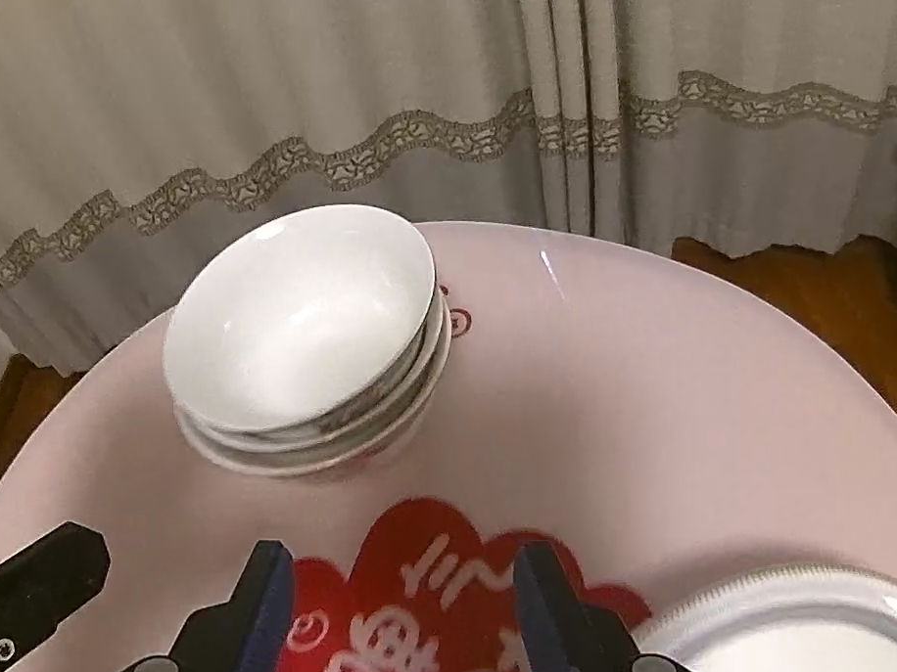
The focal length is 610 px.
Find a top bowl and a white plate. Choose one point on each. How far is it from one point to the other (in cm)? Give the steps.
Top bowl: pixel (305, 311), depth ~ 27.7 cm
White plate: pixel (778, 634), depth ~ 16.8 cm
Offset in the image plane ~ 21.3 cm
Depth offset = 27.7 - 16.8 = 10.9 cm
Distance = sqrt(offset in the image plane**2 + depth offset**2) = sqrt(21.3**2 + 10.9**2) = 23.9 cm
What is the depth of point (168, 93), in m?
0.838
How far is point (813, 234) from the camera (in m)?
0.989
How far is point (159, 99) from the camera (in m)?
0.846
